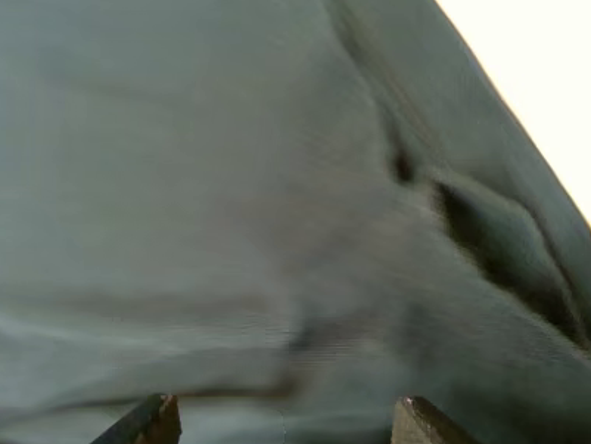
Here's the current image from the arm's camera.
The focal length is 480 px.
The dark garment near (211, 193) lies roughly 7.6 cm from the fingertips.
